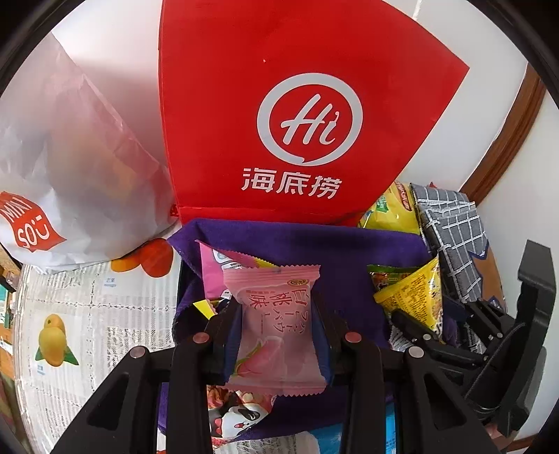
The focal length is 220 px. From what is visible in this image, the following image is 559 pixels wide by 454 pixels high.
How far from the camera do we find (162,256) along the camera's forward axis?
22.2 cm

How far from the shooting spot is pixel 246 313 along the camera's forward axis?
10.7 cm

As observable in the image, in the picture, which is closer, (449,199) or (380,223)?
(380,223)

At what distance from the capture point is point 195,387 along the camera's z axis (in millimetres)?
51

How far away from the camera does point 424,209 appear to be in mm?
282

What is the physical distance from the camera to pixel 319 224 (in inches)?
9.93

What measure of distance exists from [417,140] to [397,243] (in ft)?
0.536

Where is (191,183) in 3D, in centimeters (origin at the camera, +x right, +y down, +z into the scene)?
(-7.7, -5.4, 18.0)

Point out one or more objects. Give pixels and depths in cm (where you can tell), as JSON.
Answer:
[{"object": "pink peach-print snack packet", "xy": [276, 328], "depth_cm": 10.1}, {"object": "red Hi bag", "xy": [280, 115], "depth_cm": 13.8}, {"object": "purple cloth", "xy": [335, 244], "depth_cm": 26.1}, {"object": "yellow packet", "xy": [412, 297], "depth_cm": 16.2}, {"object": "white Miniso bag", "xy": [70, 168]}, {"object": "fruit-print sheet", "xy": [87, 314]}]

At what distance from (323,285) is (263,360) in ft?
0.526

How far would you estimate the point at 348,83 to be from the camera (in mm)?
115

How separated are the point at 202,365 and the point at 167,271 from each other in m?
0.177

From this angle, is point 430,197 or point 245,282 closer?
point 245,282

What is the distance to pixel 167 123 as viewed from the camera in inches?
4.92

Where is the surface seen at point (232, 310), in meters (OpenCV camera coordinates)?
(-0.021, 0.032, 0.098)

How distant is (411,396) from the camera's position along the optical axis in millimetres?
45

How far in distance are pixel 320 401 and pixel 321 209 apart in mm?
203

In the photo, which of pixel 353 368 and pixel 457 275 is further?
pixel 457 275
